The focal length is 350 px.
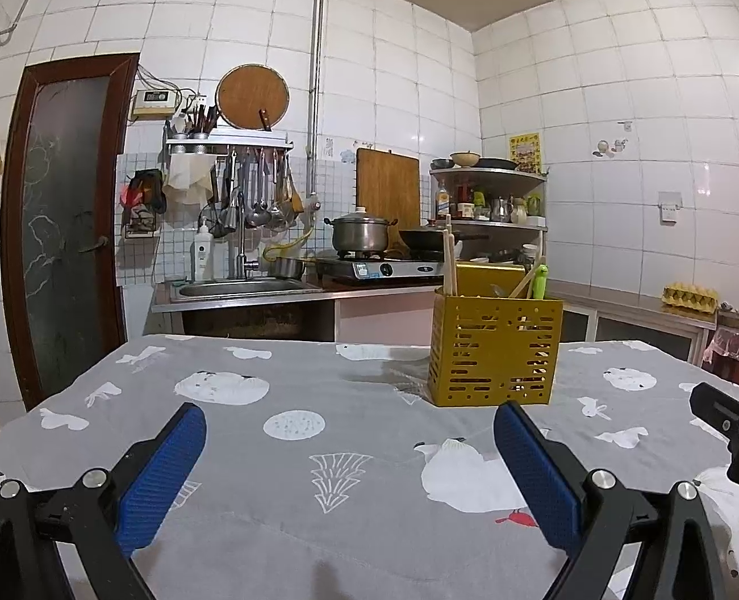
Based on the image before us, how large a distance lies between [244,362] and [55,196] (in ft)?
4.720

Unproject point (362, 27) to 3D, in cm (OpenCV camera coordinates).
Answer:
(-1.1, -169.7, 170.1)

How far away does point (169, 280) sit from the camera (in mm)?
1390

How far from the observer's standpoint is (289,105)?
156.9 centimetres

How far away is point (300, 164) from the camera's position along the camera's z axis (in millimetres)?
1651

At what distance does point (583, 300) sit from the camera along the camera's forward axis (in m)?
1.312

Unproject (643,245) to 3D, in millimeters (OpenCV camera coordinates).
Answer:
(1500, -303, 1468)

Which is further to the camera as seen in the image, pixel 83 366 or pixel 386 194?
pixel 386 194

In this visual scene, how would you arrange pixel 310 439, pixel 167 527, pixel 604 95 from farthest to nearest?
1. pixel 604 95
2. pixel 310 439
3. pixel 167 527

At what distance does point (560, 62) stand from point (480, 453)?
247.0 cm

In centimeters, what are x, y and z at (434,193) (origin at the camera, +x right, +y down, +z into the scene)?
(41.9, -67.7, 213.7)

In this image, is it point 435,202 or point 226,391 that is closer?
point 226,391

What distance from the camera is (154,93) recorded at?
3.825 feet

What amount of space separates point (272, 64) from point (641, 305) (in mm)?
2084

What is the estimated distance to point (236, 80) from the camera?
137.5cm

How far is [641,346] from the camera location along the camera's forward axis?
596 millimetres

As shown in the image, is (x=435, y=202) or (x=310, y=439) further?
(x=435, y=202)

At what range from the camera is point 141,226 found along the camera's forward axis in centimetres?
114.8

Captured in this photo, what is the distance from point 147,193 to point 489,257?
2034mm

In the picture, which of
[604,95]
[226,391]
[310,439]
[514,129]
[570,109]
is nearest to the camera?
[310,439]

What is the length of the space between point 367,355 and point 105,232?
139.1cm

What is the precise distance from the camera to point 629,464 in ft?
0.790

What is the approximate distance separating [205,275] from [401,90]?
1.604m
